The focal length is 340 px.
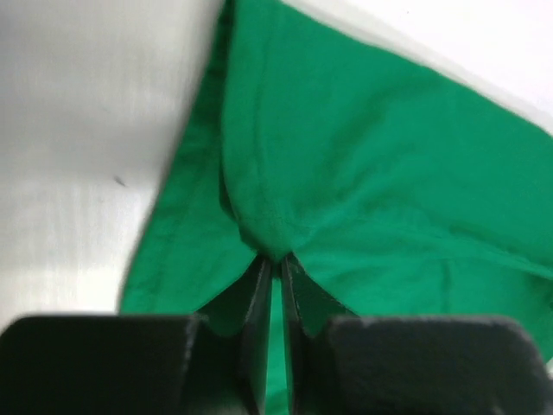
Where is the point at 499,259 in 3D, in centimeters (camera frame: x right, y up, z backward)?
(21.1, -3.6, -30.3)

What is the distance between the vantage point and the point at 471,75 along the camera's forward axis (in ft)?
0.704

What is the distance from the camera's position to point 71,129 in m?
0.145

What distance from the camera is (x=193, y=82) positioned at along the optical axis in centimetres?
15.6

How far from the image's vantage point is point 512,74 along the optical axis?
0.749ft

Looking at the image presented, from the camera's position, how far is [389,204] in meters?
0.227

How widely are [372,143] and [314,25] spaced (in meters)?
0.076

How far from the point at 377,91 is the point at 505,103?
0.382 ft

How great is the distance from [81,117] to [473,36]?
228mm

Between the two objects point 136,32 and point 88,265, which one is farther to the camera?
point 88,265

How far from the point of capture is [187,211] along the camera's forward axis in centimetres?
18.1

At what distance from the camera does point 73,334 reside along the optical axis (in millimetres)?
32

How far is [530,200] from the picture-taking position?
27.9 cm

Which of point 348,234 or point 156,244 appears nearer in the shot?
point 156,244

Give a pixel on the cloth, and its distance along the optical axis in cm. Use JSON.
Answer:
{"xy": [345, 173], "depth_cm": 20.4}

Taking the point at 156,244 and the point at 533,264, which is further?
the point at 533,264

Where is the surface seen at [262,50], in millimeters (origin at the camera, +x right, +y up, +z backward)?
(-5, 82, -160)

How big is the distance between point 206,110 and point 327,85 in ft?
0.225
